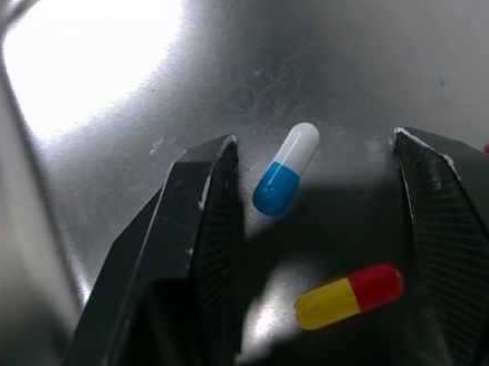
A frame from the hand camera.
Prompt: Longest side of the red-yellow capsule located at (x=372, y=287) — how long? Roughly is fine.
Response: Approx. 2 centimeters

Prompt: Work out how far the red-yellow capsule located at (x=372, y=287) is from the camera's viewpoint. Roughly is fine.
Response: Approx. 9 centimeters

